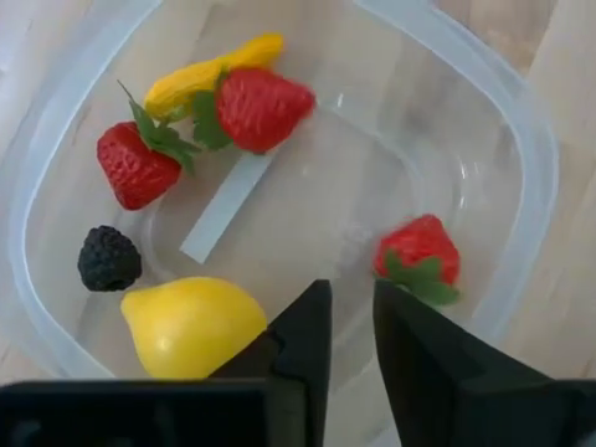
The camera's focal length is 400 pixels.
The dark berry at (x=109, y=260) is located one hundred two millimetres from the end effector's fingertips.
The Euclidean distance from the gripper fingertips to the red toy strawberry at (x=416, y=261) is sixty-two millimetres.
